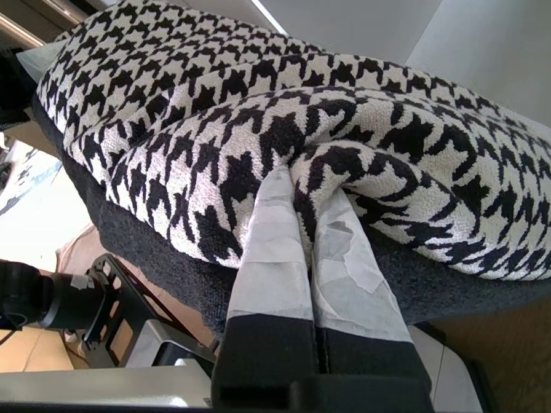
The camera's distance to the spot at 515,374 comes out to 67.1 cm.
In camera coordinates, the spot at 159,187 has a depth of 15.5 cm.
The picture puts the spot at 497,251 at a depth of 15.0 cm.
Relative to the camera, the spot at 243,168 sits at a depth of 13.1 cm.
